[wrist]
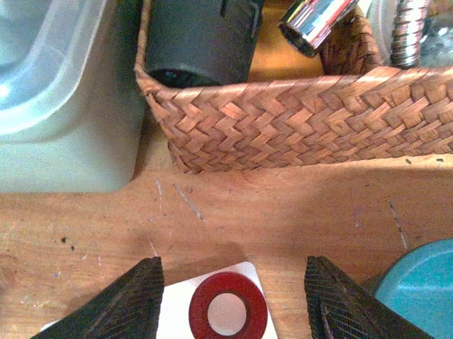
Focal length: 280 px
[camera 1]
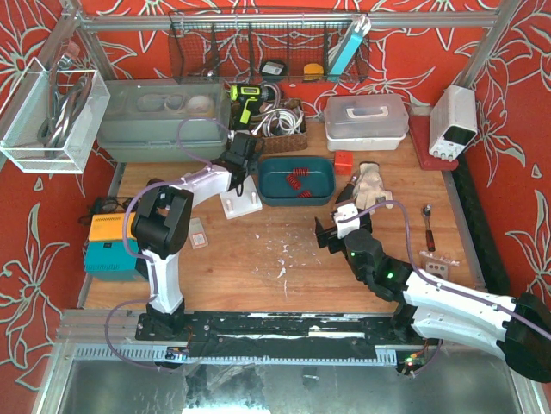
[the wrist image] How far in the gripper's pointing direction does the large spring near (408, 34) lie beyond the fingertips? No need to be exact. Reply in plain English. Estimated 0.07 m.
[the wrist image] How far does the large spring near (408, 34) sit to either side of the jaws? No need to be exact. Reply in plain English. For the large spring near (408, 34): 0.08 m right.
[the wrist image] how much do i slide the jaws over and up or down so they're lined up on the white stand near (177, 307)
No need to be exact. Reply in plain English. 0.03 m left and 0.06 m down in the gripper frame.
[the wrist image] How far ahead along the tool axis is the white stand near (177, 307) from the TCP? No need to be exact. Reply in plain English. Looks like 0.03 m.
